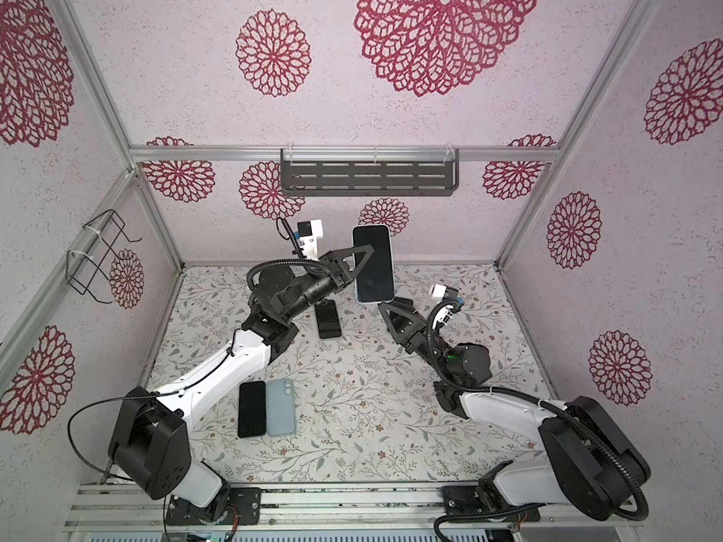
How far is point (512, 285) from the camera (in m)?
1.238
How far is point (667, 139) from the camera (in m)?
0.675
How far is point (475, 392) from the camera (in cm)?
61.1
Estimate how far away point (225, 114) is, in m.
0.877
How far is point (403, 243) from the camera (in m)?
1.232
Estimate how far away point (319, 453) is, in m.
0.837
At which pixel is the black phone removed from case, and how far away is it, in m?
(252, 396), 0.910 m
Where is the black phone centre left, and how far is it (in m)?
(328, 322), 1.064 m
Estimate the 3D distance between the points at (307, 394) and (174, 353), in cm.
41.4
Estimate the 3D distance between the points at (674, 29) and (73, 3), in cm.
120.2
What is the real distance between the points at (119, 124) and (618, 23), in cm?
117.8
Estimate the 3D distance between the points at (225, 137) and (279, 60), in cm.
24.1
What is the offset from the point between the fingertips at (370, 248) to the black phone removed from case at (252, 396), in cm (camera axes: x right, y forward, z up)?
-28.1, 26.0, -35.6
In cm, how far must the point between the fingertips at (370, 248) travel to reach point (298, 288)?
17.4
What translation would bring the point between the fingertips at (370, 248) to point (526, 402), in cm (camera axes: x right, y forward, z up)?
22.9, -11.4, -25.6
